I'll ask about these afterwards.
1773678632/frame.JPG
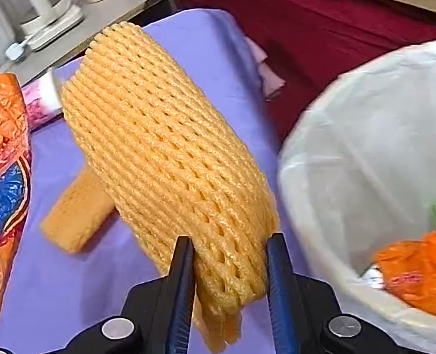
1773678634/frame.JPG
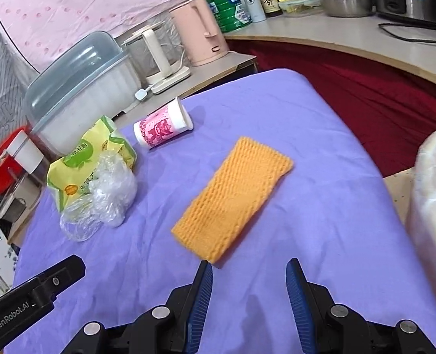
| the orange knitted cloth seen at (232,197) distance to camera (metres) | 0.228 |
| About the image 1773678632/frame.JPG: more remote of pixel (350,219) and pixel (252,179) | pixel (350,219) |
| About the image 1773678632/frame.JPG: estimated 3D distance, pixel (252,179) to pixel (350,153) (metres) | 0.225 |
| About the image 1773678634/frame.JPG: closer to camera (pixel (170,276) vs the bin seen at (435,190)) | bin seen at (435,190) |
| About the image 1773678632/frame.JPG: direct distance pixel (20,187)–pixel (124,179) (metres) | 0.064 |
